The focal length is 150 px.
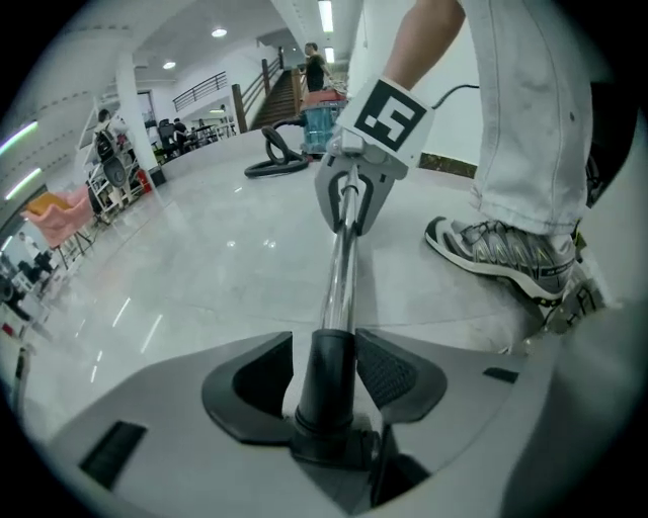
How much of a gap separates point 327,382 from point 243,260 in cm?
24.6

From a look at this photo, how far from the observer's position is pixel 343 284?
0.436 ft

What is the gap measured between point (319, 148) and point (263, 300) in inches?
36.75

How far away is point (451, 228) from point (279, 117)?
4.318 metres

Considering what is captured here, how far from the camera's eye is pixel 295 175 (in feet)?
2.093

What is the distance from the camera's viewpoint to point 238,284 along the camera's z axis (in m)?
0.223

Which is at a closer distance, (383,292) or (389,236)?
(383,292)

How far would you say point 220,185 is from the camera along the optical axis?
68.4 centimetres

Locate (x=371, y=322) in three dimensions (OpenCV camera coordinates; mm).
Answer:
(55, 80, 174)

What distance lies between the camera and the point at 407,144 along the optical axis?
0.122 meters

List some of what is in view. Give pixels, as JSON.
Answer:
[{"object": "hose", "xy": [274, 165]}]

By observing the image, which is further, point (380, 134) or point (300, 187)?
point (300, 187)

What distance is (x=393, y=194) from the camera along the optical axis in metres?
0.437

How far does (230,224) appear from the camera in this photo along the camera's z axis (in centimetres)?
36.4

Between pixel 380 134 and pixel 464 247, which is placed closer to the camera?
pixel 380 134

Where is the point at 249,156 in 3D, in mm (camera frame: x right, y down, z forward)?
(-930, -1235, 1555)

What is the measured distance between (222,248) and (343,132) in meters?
0.311

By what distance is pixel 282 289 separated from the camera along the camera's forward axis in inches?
8.41
